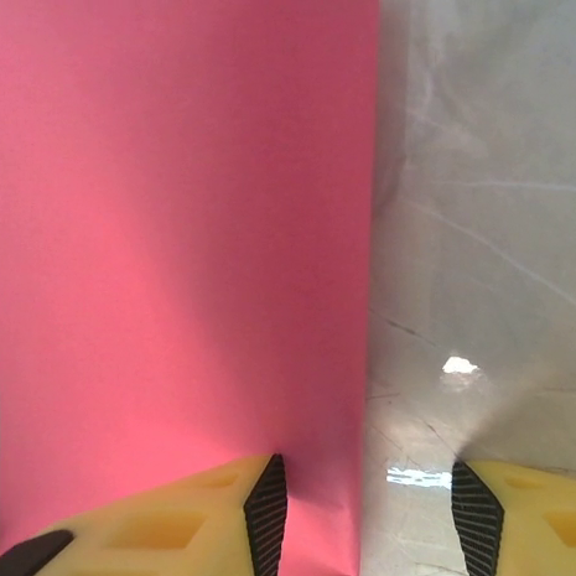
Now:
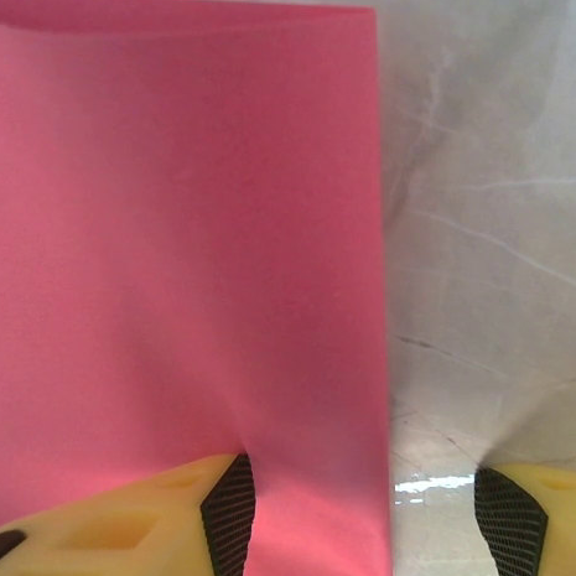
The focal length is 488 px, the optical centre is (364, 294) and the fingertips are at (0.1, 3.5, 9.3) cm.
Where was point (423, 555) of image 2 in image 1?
[401, 533]
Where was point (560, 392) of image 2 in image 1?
[539, 398]
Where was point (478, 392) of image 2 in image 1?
[459, 385]
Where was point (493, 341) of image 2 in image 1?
[476, 337]
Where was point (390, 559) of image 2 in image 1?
[358, 537]
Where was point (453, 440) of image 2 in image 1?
[434, 428]
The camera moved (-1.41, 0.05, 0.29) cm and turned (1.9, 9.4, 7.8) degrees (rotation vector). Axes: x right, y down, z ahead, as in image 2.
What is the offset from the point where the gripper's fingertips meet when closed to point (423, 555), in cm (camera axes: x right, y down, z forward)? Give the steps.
In image 1: (401, 533)
Lens distortion: small
With the camera's turn undone = (401, 533) rotated by (-1.9, -9.4, -7.8) degrees = (355, 550)
Shift in x = 355 - 423 = -68 px
Pixels from centre = 355 - 364 = -9 px
Depth = (focal length * move right - pixels from centre * move ahead) / shift = (488 * (-1.41) - (-9) * 0.29) / (-68) = (-688.08 - (-2.61)) / (-68) = -685.47 / (-68) = 10.1 cm
Right of the camera = (x - centre x) * depth / focal length = (423 - 364) * 10.1 / 488 = 1.2 cm
Down from the camera = (y - centre y) * depth / focal length = (555 - 294) * 10.1 / 488 = 5.4 cm
From the fingertips = (right, down, depth) - fingertips = (1.2, 5.4, 10.1) - (0.1, 3.5, 9.3) = (1.1, 1.9, 0.8) cm
Would the fingertips close on that exact spot? no
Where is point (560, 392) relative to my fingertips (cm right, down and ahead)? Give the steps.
In image 1: (539, 398)
Lens distortion: small
With the camera's turn undone = (539, 398) rotated by (-1.9, -9.4, -7.8) degrees = (467, 391)
Shift in x = 467 - 560 = -93 px
Pixels from centre = 467 - 364 = 103 px
Depth = (focal length * move right - pixels from centre * move ahead) / shift = (488 * (-1.41) - 103 * 0.29) / (-93) = (-688.08 - 29.87) / (-93) = -717.95 / (-93) = 7.7 cm
Right of the camera = (x - centre x) * depth / focal length = (560 - 364) * 7.7 / 488 = 3.1 cm
Down from the camera = (y - centre y) * depth / focal length = (392 - 294) * 7.7 / 488 = 1.5 cm
From the fingertips = (right, down, depth) - fingertips = (3.1, 1.5, 7.7) - (0.1, 3.5, 9.3) = (3.0, -2.0, -1.6) cm
Would the fingertips close on that exact spot? no
